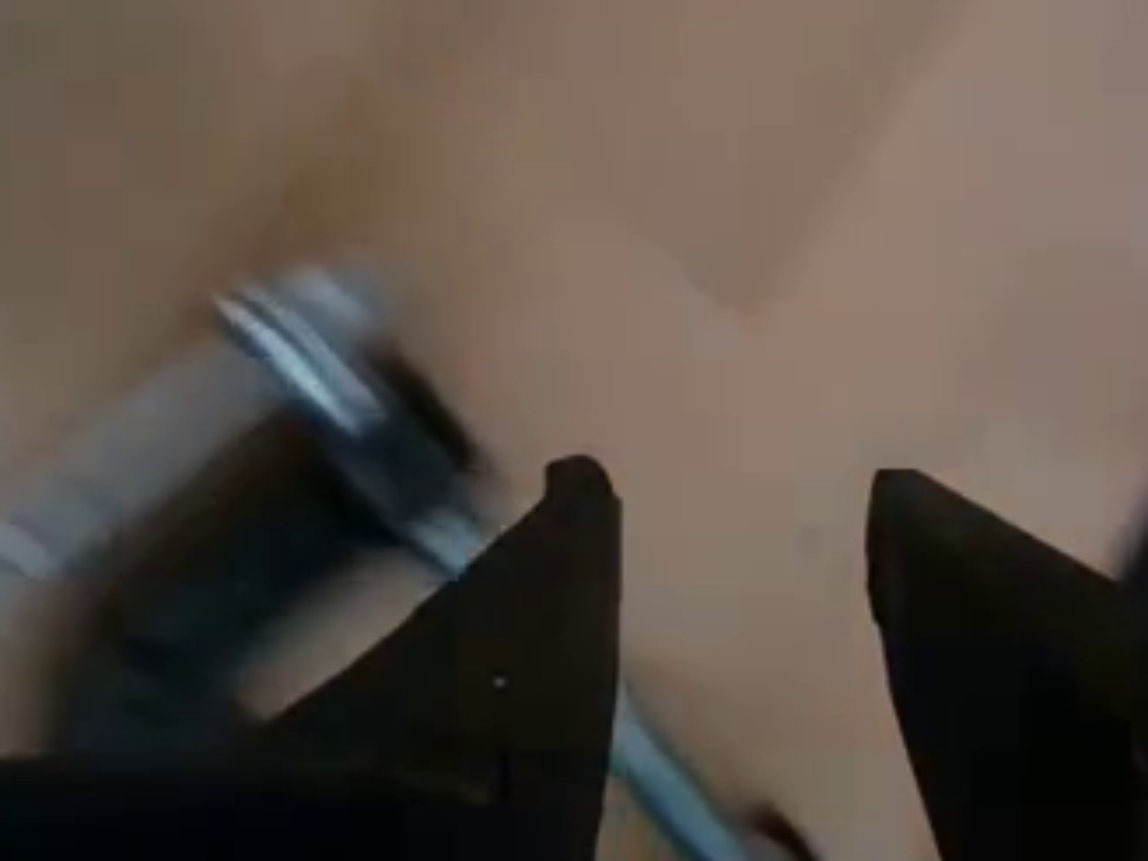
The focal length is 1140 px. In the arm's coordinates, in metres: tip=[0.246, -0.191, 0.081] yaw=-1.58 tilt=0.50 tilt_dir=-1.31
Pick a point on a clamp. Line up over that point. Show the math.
Clamp: at (330, 474)
Where the gripper would land: (443, 338)
Error right in the picture ~ -0.020 m
Error up in the picture ~ -0.019 m
Picture right, in the arm's axes = (cos(yaw), sin(yaw)) = (cos(-1.58), sin(-1.58)) = (-0.009, -1.000)
Picture up, in the arm's axes = (-sin(yaw), cos(yaw)) = (1.000, -0.009)
Move = error right * picture right + error up * picture up = -0.020 * (-0.009, -1.000) + (-0.019) * (1.000, -0.009) = (-0.019, 0.020) m
Target = tip + move = (0.246, -0.191) + (-0.019, 0.020) = (0.227, -0.171) m
Distance to move = sqrt((-0.019)**2 + 0.020**2) = 0.028 m
Lined up before moving (within 0.02 m)? 0.028 >= 0.02, so no
